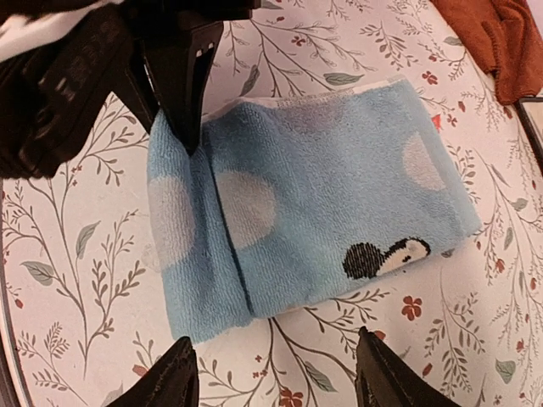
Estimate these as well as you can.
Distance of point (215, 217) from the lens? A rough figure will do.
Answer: 6 in
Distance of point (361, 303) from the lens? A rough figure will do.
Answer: 6 in
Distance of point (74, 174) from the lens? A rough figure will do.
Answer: 7 in
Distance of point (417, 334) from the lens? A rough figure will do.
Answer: 6 in
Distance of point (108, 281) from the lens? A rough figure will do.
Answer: 6 in
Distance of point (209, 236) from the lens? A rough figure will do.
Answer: 6 in
